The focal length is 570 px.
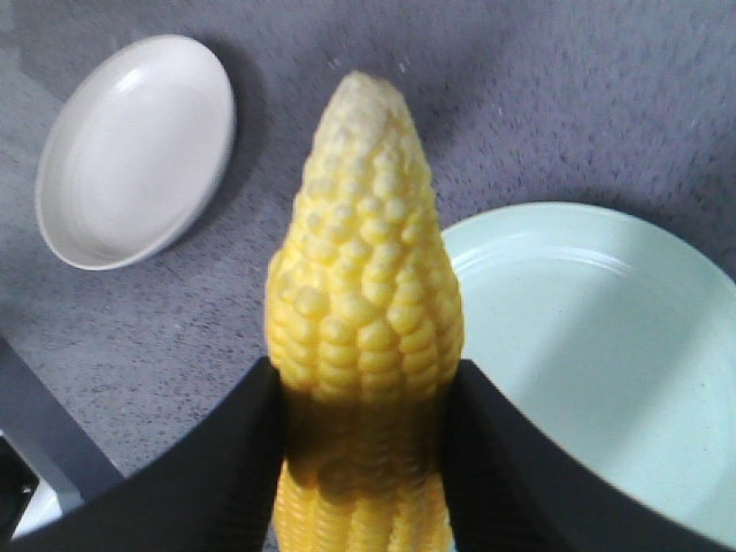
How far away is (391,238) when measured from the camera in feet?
0.31

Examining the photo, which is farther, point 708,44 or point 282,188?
point 282,188

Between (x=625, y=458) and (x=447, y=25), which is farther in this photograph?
(x=447, y=25)

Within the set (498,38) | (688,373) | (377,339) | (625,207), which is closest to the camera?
(377,339)

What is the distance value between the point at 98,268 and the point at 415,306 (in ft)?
1.25

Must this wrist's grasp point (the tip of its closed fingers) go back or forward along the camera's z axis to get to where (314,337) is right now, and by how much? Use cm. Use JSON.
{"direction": "back", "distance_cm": 2.2}

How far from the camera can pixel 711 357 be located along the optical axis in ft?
0.82

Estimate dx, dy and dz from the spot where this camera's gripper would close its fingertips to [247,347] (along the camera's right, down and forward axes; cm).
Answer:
(-8.1, 3.1, 25.4)

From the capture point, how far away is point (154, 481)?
0.236 ft

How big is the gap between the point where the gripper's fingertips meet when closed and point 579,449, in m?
0.19

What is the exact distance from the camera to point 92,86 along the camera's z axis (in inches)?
19.62

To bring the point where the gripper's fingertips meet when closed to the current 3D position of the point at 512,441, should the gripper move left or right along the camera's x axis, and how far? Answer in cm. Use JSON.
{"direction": "right", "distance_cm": 2.1}

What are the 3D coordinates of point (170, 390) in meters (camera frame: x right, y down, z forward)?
(-0.137, 0.092, 0.391)

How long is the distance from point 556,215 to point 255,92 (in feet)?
0.87

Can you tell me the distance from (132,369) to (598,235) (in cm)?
32.5

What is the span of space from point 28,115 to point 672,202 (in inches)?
23.28

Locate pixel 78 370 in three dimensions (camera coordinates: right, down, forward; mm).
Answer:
(-222, 88, 436)

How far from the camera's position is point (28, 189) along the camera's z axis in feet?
1.78

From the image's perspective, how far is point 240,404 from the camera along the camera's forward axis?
0.09 meters

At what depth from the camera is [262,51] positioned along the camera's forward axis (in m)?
0.46

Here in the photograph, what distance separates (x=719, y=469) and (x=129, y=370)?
1.191 feet

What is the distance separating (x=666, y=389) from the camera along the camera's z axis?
10.23 inches

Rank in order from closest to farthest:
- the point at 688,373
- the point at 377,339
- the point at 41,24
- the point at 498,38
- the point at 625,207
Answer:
the point at 377,339 < the point at 688,373 < the point at 625,207 < the point at 498,38 < the point at 41,24

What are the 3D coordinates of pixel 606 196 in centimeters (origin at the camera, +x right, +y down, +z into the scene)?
(12.5, -3.2, 30.5)

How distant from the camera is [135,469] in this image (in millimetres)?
385

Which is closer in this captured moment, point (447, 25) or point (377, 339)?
point (377, 339)

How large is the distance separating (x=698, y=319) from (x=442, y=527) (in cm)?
18.8
